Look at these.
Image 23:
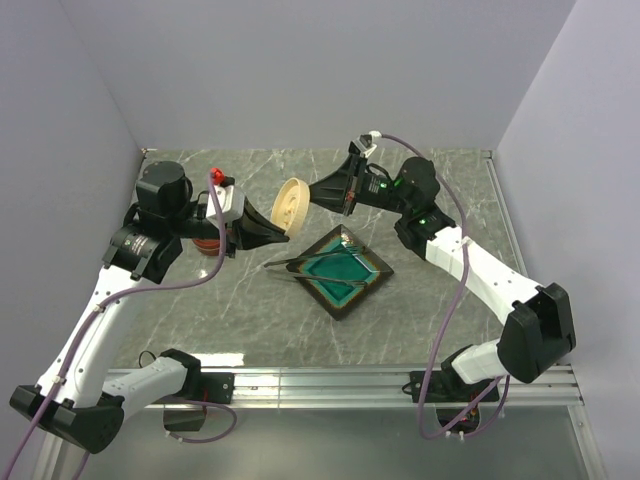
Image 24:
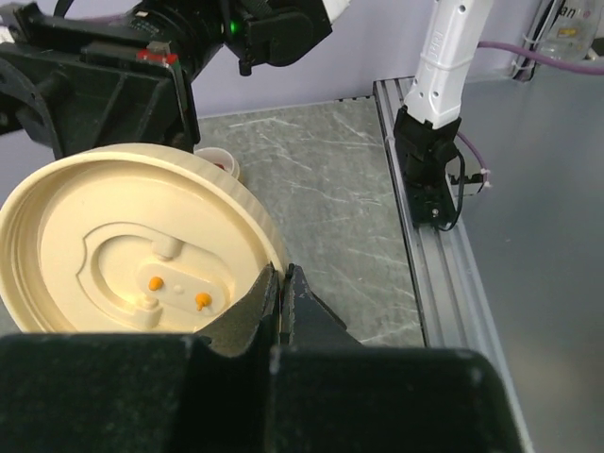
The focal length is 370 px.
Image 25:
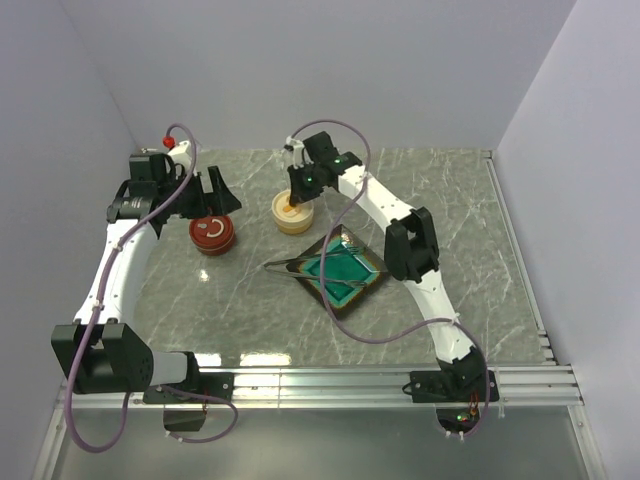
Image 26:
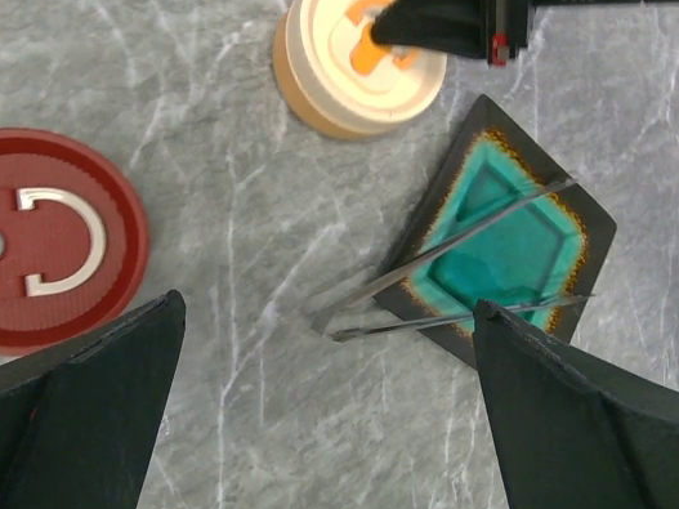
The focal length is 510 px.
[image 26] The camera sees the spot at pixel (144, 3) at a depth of thirty-four centimetres.
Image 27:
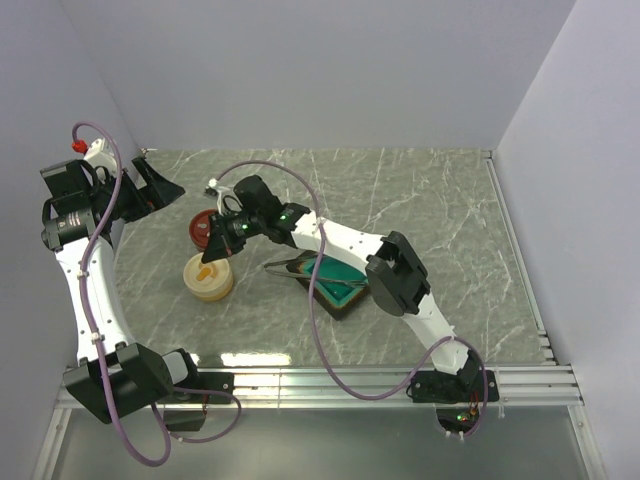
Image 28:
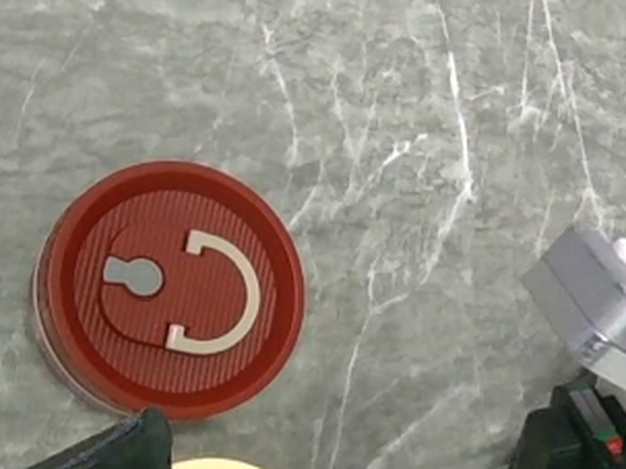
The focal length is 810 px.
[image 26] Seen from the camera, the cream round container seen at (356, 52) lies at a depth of thirty-three centimetres.
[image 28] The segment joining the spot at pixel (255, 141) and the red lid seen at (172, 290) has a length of fourteen centimetres.
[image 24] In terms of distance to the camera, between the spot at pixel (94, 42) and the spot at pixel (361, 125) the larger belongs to the spot at pixel (361, 125).
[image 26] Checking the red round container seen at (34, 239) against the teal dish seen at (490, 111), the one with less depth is the red round container.
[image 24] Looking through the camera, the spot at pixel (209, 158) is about sixty-nine centimetres away.
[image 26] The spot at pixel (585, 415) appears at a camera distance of eight centimetres.
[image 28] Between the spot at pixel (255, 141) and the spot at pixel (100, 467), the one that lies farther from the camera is the spot at pixel (255, 141).
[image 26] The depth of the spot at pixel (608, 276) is fifty-four centimetres.
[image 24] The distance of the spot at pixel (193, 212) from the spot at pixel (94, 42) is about twelve centimetres.
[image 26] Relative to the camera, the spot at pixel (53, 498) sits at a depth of nine centimetres.
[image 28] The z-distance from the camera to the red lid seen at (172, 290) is thirty-seven centimetres.
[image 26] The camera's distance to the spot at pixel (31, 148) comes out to twenty-six centimetres.
